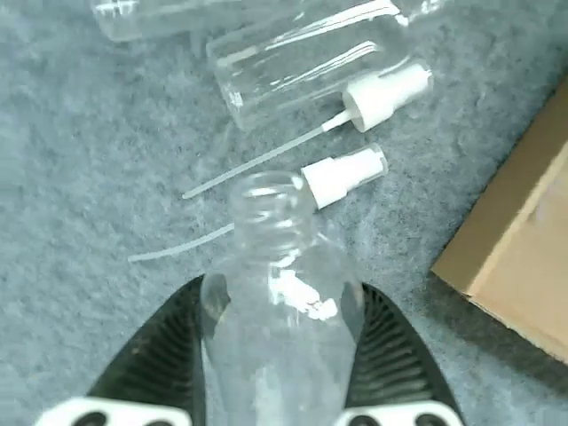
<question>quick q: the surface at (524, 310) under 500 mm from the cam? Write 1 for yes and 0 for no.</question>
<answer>1</answer>
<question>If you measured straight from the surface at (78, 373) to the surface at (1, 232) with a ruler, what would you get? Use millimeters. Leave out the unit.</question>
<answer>89</answer>
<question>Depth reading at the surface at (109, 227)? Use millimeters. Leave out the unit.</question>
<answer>217</answer>
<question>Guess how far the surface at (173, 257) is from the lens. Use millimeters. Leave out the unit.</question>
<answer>221</answer>
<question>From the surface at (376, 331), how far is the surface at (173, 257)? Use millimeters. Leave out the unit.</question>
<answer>148</answer>
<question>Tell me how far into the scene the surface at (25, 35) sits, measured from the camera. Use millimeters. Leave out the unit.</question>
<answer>198</answer>
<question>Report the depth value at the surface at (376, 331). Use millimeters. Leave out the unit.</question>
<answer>101</answer>
